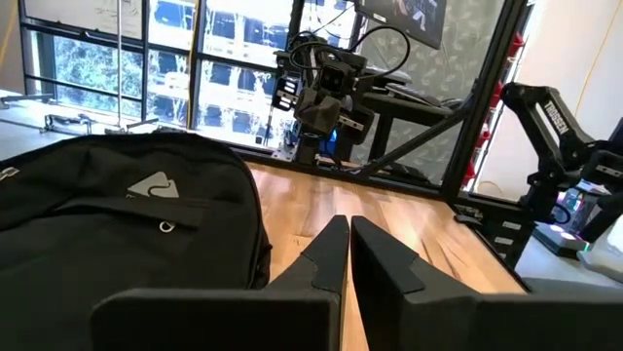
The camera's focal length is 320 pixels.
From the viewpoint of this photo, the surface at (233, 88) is 10 feet away.
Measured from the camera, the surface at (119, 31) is 9 feet away.
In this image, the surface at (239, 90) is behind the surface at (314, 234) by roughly 8 feet.
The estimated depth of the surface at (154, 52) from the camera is 9 feet.
